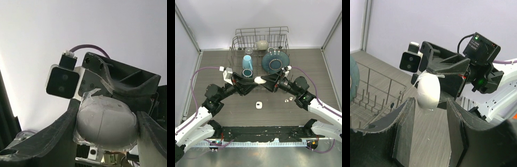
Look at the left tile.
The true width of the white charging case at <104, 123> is 39 mm.
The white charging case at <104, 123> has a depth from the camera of 126 mm.
